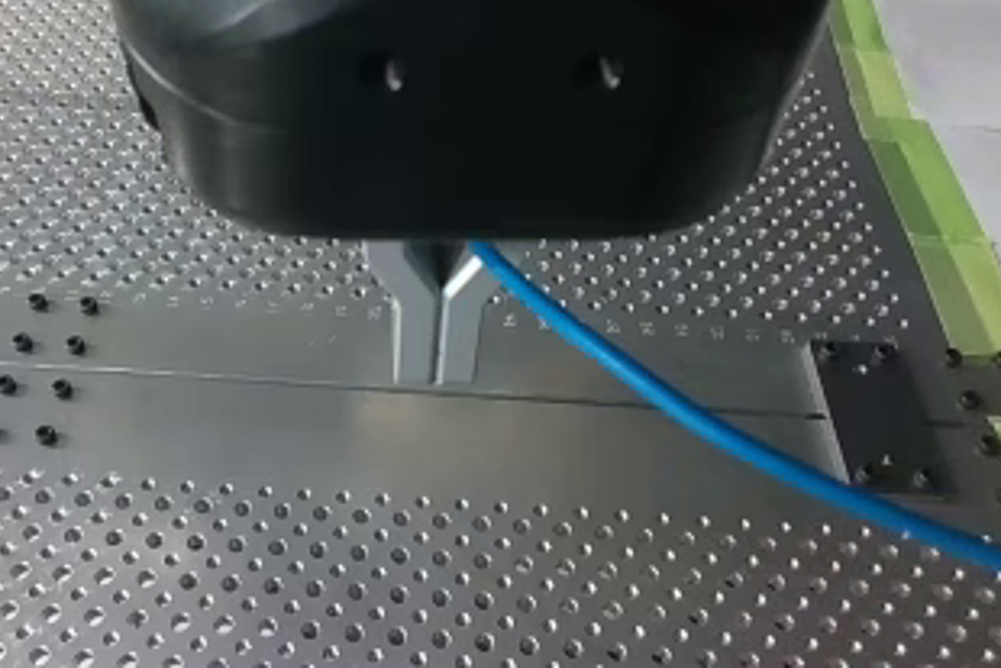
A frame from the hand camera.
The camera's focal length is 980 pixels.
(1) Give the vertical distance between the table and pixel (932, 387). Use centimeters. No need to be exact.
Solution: 0 centimeters
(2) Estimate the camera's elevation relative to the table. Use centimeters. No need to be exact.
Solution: 44 centimeters
